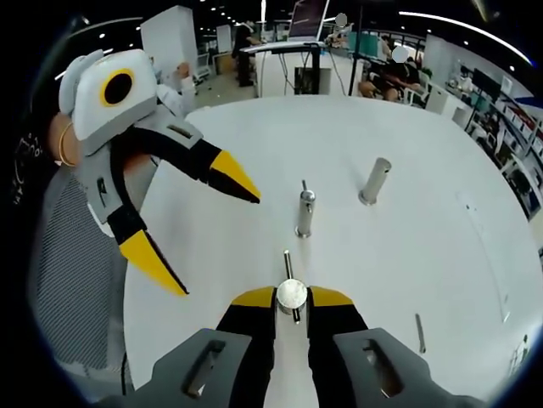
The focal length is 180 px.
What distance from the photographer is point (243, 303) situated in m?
0.087

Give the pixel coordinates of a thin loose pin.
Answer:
[420,332]

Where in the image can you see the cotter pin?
(288, 263)

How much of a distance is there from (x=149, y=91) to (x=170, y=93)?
0.948 m

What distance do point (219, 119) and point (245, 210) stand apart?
297mm

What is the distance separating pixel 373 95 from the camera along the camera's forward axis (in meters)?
1.604

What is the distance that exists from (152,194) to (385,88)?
2339 mm

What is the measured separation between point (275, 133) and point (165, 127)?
0.797 feet

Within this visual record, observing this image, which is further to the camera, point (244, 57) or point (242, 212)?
point (244, 57)

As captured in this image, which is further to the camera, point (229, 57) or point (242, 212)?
point (229, 57)

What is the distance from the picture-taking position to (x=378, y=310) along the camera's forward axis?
14.2cm

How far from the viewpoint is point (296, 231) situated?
0.200 m

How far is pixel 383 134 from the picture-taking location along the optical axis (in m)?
0.336

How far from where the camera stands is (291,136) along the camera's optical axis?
320mm

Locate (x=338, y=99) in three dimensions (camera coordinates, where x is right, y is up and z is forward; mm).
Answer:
(173, 333, 462)

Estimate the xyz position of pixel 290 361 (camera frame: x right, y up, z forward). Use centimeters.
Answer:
(0.7, -14.0, 11.8)

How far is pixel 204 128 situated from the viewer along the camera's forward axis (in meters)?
0.363

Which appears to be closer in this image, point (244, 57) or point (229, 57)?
point (244, 57)

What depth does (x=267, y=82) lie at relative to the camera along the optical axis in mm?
1629
